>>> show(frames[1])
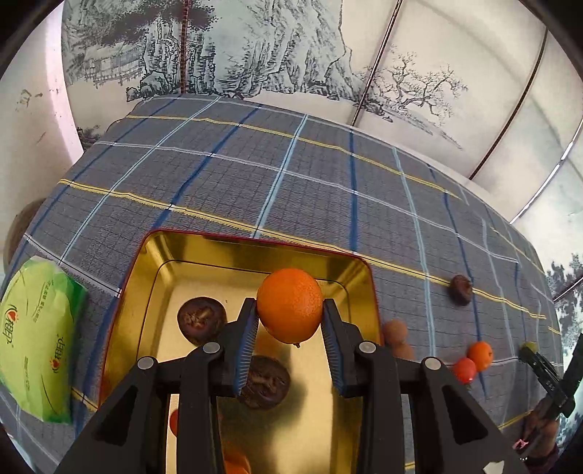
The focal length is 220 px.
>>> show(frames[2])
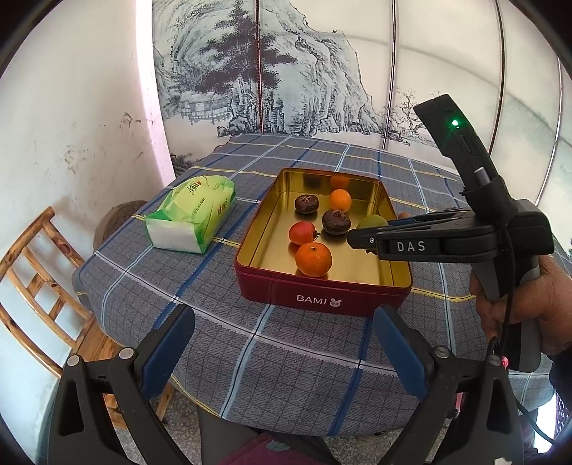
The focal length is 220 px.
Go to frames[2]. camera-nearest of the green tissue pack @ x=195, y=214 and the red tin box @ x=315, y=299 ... The red tin box
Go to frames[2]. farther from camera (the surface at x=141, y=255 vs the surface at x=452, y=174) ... The surface at x=452, y=174
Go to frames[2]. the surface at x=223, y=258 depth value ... 27.5 cm
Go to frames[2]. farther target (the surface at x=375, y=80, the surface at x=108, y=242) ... The surface at x=375, y=80
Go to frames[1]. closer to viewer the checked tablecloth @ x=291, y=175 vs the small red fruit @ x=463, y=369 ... The small red fruit
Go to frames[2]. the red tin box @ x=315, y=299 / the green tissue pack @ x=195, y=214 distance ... 17.8 cm
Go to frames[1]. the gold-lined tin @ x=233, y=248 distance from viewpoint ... 16.6 cm
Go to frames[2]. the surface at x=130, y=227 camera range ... 32.8 cm
